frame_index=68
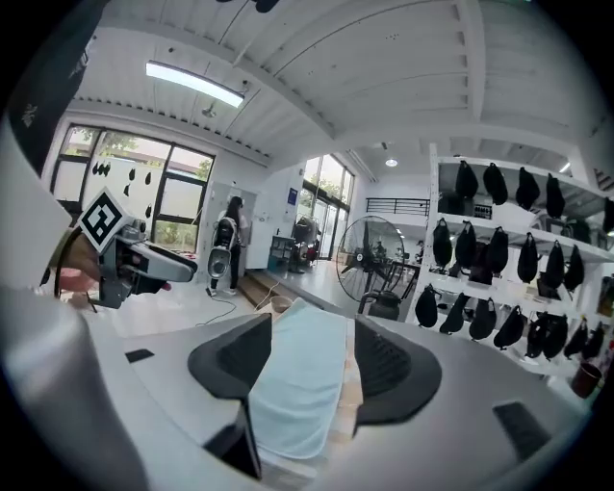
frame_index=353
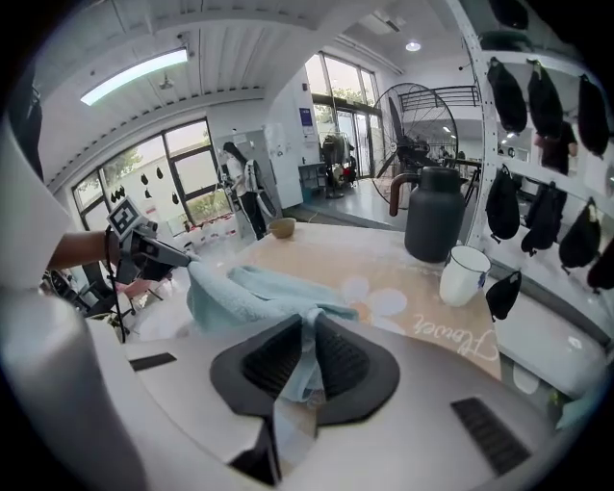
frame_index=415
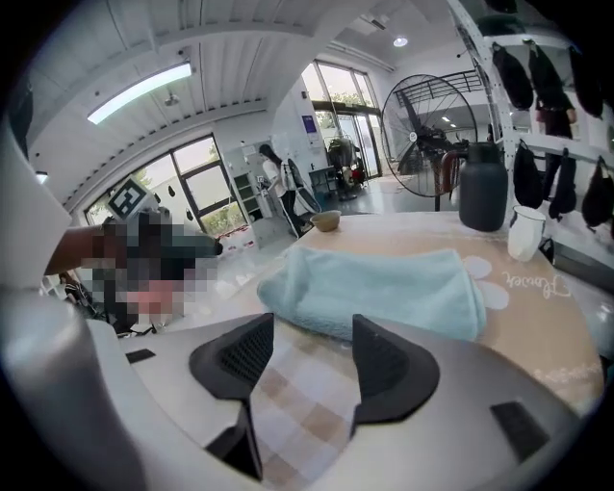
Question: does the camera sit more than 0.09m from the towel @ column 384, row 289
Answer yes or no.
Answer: Yes

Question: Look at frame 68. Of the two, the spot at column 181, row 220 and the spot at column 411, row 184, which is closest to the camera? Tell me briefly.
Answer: The spot at column 181, row 220, I think.

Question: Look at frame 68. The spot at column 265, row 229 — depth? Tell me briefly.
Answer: It's roughly 3.20m from the lens.

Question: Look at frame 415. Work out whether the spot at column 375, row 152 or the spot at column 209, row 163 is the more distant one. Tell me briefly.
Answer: That would be the spot at column 375, row 152.

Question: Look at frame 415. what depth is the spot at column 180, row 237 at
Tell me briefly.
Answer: It's about 0.17m away.

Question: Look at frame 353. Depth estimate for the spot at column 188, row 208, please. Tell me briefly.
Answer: I'd estimate 2.56m.

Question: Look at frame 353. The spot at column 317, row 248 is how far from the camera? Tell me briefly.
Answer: Its depth is about 0.45m.

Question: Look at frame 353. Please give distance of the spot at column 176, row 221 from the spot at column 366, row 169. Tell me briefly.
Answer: Looks like 5.68m.

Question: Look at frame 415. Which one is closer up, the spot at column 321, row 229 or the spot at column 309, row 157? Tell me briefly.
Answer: The spot at column 321, row 229 is closest.

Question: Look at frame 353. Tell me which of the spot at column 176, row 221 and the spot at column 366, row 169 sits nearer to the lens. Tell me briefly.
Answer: The spot at column 176, row 221 is nearer.

